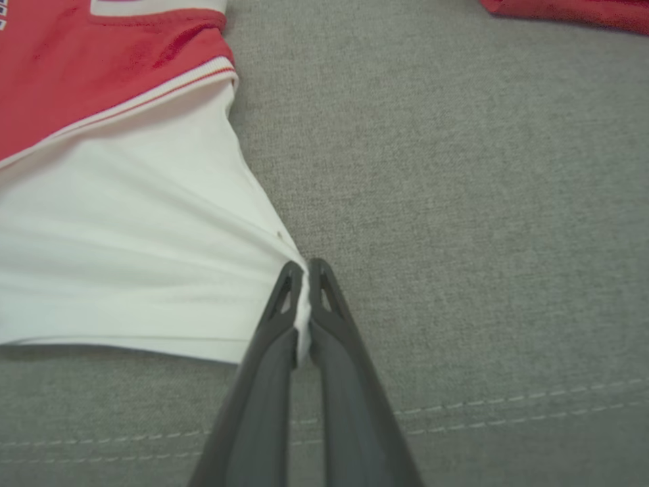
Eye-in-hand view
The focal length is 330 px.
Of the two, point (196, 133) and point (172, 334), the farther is point (196, 133).
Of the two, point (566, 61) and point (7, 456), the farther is point (566, 61).
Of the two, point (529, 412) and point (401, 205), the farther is point (401, 205).
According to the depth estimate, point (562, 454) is 9.9 cm from the camera.
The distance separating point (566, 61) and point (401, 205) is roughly 10.9 cm.
